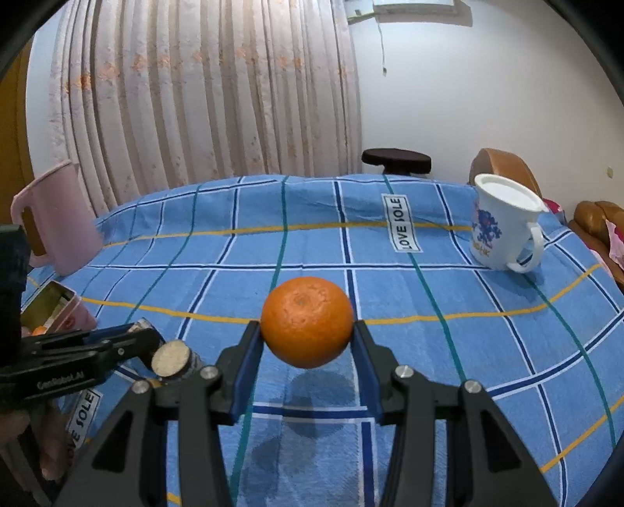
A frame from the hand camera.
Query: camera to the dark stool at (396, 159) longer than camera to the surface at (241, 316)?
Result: Yes.
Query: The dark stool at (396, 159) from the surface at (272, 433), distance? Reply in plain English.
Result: Best guess: 1.994 metres.
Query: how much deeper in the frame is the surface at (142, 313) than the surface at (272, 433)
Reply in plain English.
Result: Something like 0.092 metres.
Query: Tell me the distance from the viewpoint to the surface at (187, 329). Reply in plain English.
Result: Approximately 0.196 metres.
